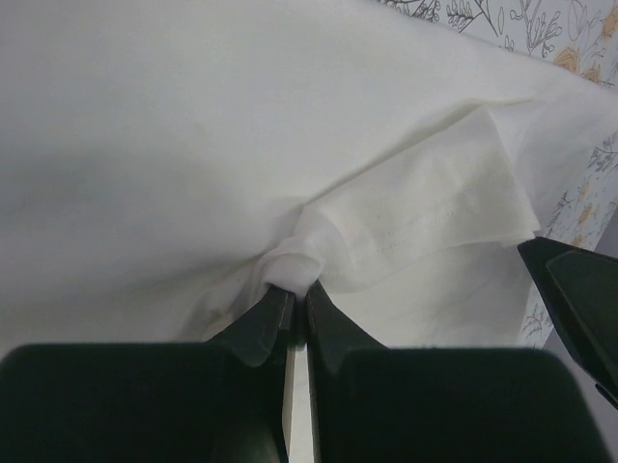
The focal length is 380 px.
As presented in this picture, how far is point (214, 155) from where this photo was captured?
113 millimetres

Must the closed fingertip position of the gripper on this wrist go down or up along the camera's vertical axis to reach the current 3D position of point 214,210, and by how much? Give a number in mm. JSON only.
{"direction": "up", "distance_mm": 26}

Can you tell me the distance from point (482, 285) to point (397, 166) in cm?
13.3

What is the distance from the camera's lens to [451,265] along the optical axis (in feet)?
0.703

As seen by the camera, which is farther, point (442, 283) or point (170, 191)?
point (442, 283)

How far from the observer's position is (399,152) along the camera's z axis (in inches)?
6.36

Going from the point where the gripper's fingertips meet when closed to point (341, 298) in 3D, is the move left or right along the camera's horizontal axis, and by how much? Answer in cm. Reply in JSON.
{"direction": "right", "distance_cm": 1.9}

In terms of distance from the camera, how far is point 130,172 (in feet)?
0.331

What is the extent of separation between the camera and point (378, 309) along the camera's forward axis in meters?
0.192

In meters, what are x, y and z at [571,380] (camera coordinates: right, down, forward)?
(0.023, 0.012, 0.032)

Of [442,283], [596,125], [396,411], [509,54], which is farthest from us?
[596,125]

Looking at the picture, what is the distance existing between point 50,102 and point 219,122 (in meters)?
0.042

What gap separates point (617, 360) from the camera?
154mm

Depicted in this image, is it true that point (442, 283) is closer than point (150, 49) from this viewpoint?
No

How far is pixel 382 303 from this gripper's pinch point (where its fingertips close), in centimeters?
6.3

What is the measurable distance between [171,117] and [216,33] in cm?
2.5

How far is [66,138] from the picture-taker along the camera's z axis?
8.9cm

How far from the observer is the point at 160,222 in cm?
11.0

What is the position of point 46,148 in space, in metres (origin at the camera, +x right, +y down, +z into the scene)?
(-0.060, -0.020, 0.088)

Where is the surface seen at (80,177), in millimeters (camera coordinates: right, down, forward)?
(-55, -14, 94)

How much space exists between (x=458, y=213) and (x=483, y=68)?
6.6 cm

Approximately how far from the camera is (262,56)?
11.0 centimetres

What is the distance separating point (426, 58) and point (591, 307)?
0.127 metres

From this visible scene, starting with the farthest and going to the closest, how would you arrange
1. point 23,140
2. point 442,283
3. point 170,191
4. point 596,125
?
point 596,125 → point 442,283 → point 170,191 → point 23,140

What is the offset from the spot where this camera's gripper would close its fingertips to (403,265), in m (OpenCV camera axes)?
(0.048, -0.004, 0.023)

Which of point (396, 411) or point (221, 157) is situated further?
point (221, 157)

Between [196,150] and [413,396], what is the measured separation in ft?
0.314
